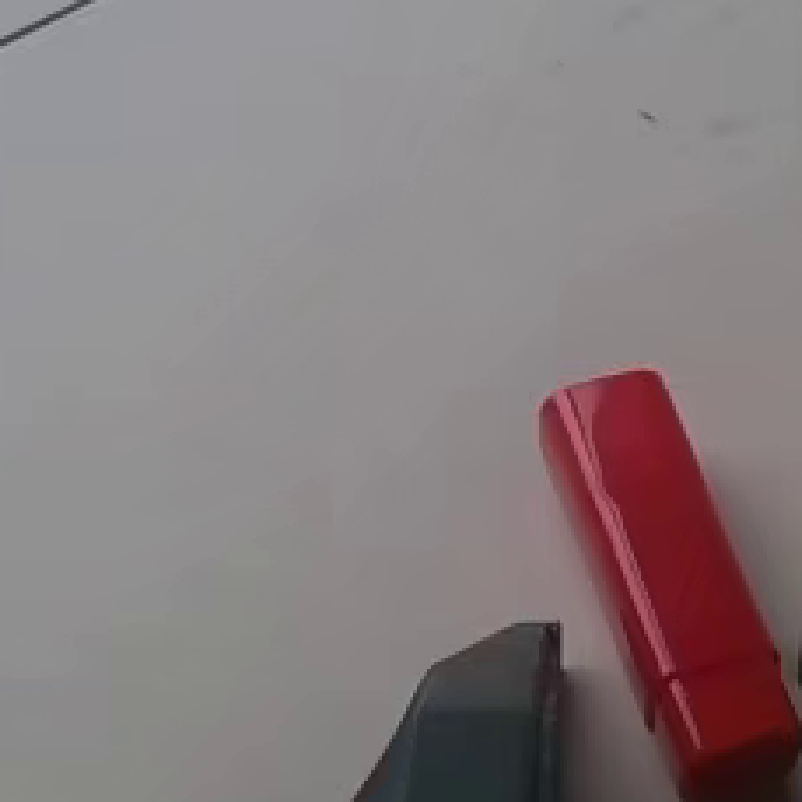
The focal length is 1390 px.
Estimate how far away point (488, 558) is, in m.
0.11
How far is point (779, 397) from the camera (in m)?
0.12
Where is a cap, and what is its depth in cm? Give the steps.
Location: (663, 579)
Edges: (594, 378), (751, 790)
Span in pixels = sqrt((751 - 594)^2 + (790 - 378)^2) = 441 px
True span ≈ 3.3 cm
Depth = focal length * true span / span in pixels = 1390 * 3.3 / 441 = 10.4 cm
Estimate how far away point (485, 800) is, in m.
0.07
